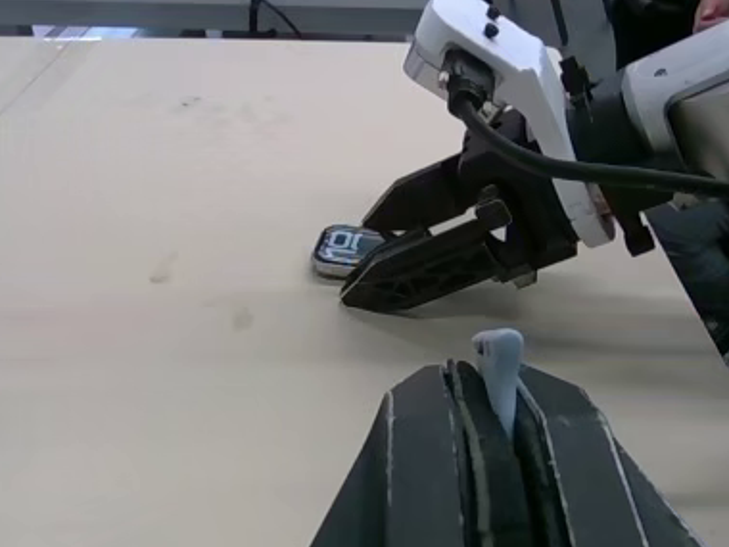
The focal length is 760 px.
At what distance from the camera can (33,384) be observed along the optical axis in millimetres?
287

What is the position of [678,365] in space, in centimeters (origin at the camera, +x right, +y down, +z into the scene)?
(12.4, 3.6, 28.8)

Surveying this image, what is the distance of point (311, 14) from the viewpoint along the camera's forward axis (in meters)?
0.91

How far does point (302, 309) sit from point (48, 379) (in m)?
0.10

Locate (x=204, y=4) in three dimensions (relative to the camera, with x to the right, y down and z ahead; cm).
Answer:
(-18.6, -31.0, 91.3)

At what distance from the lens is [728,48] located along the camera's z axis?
0.27 metres

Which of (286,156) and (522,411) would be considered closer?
(522,411)

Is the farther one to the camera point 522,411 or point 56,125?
point 56,125

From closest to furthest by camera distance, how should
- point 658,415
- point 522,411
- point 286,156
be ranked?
point 522,411
point 658,415
point 286,156

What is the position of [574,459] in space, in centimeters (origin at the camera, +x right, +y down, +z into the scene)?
(1.9, 1.7, 6.8)

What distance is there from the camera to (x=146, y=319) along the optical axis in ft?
1.05

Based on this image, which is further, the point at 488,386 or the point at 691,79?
the point at 691,79

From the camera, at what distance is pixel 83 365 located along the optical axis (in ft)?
0.97

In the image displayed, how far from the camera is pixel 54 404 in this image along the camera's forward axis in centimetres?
27.7

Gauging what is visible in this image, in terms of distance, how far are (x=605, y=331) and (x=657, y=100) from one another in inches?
3.69

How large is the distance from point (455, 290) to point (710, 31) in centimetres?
14.0

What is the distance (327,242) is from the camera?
0.36 metres

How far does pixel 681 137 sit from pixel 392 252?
0.398 feet

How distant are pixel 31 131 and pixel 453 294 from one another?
0.31 metres

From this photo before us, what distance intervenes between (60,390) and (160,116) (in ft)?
0.88

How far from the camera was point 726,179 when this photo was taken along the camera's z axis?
0.904 ft

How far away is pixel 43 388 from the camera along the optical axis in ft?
0.93

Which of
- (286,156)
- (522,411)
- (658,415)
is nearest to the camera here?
(522,411)
